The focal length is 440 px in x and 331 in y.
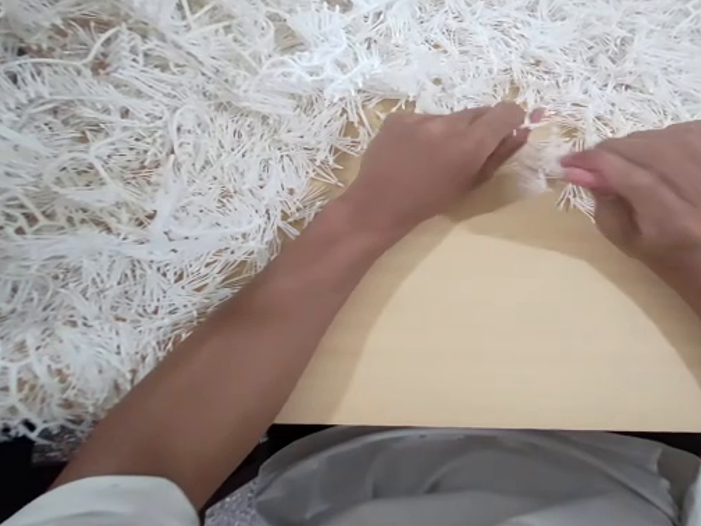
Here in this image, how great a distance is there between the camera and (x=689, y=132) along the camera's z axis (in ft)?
0.501

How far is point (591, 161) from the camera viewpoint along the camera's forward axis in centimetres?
17.3

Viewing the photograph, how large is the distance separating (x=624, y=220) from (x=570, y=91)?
0.153 metres

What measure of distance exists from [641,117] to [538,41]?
0.342ft

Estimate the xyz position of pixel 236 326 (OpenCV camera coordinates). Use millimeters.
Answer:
(-56, 41, 263)

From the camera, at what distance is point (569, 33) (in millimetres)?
254

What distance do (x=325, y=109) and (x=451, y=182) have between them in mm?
126

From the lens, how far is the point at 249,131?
0.303 meters

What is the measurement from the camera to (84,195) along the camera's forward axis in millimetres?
272

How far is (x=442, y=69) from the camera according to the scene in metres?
0.268

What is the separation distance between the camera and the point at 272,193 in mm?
304

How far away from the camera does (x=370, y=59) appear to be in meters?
0.255

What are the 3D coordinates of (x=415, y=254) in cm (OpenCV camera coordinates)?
(4.3, -0.7, 29.4)

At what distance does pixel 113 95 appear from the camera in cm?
29.4

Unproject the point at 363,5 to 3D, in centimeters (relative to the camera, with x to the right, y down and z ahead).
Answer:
(0.6, -23.0, 27.1)
